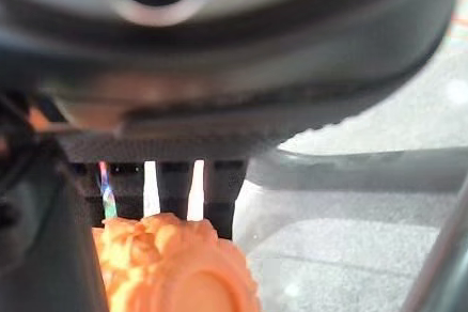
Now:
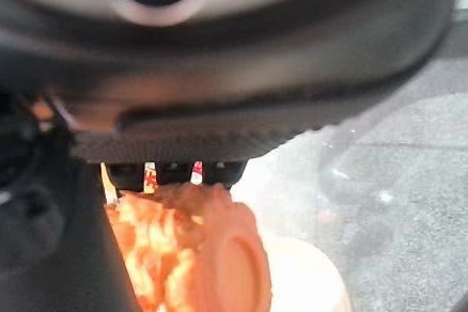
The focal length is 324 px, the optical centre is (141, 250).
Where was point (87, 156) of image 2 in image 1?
on the gripper
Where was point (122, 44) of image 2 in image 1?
on the gripper
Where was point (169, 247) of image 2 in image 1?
moved
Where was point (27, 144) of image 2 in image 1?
on the gripper
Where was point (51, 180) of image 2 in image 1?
on the gripper
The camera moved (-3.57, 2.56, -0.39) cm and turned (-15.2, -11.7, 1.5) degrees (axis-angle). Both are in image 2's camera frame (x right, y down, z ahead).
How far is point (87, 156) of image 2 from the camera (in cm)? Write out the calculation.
Same point in image 1: it moves with the camera, so can't triangulate
Depth by eye ≈ 6.6 cm
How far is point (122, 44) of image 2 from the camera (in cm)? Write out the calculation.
Same point in image 1: it moves with the camera, so can't triangulate
Depth by eye ≈ 4.1 cm
